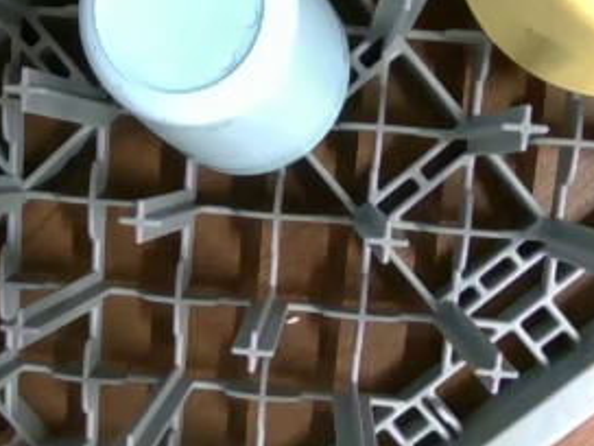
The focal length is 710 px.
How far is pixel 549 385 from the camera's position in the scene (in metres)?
0.293

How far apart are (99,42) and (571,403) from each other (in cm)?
22.8

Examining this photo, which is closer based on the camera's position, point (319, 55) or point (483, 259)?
point (319, 55)

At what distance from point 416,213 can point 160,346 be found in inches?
4.99

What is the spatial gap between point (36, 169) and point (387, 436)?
191 mm

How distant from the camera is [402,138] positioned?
11.64 inches

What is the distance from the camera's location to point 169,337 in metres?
0.313

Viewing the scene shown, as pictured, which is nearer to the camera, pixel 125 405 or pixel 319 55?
pixel 319 55

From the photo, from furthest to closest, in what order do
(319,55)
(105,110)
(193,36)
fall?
(105,110), (319,55), (193,36)

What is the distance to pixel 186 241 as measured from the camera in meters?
0.304

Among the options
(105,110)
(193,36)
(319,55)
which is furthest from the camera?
(105,110)

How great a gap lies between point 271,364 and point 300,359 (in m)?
0.013

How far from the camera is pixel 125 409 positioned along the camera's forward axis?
0.312 meters

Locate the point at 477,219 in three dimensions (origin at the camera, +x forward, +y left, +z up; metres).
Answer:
(0.300, -0.075, 0.001)

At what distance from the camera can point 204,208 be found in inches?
11.73

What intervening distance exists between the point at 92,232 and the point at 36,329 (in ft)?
0.160

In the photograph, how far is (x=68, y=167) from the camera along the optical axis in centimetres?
30.5

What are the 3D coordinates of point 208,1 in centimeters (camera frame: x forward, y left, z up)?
(17.7, 2.2, 5.5)

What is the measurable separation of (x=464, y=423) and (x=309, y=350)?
74 mm

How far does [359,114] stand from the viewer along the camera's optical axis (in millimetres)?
295

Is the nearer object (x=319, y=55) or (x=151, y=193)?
(x=319, y=55)

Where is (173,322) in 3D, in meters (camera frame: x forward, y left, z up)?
(0.304, 0.054, -0.043)

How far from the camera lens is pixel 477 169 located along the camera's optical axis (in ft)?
0.978
